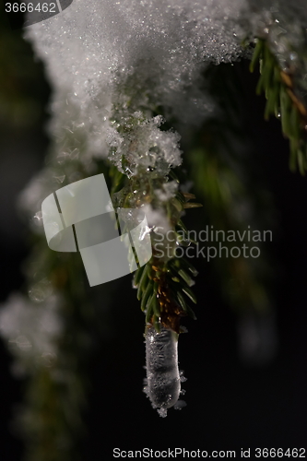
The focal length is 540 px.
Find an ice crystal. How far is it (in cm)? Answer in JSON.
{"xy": [161, 369], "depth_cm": 19.8}
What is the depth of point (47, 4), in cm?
20.5
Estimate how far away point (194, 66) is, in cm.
19.9
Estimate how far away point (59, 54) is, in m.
0.206
